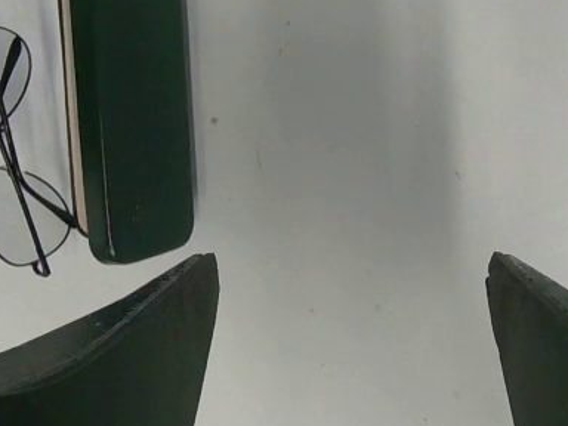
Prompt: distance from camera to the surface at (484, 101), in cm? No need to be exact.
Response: It's roughly 29 centimetres from the lens.

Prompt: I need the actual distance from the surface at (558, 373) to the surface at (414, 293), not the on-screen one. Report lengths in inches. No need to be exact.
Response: Roughly 9 inches.

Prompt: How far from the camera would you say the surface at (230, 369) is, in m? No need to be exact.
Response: 0.37 metres from the camera.

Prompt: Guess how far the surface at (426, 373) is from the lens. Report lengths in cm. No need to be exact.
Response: It's roughly 32 centimetres from the lens.

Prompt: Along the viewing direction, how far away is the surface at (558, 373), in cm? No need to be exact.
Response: The depth is 9 centimetres.

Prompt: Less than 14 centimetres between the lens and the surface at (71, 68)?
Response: no

